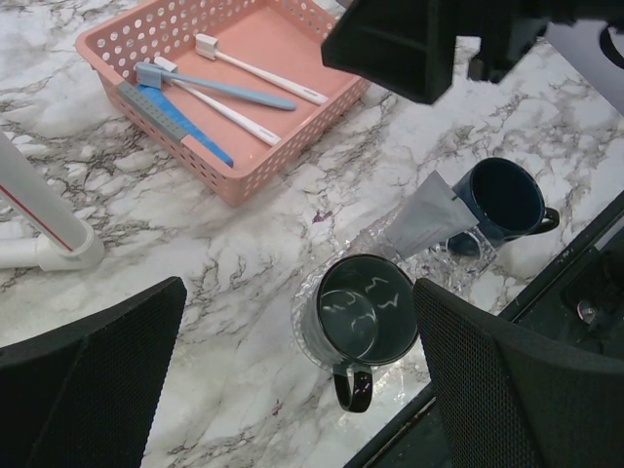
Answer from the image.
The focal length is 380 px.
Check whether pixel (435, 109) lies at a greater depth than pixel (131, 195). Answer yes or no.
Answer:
yes
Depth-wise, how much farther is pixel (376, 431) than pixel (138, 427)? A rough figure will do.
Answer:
0.25 m
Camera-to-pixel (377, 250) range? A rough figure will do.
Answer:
0.35 m
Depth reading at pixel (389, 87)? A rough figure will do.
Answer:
0.19 m
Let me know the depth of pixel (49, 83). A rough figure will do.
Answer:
0.42 m
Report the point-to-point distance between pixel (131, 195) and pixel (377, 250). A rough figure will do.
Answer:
0.26 m
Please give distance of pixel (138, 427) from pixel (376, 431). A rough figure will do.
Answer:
0.30 m
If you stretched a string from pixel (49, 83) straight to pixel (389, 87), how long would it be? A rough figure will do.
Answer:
0.41 m
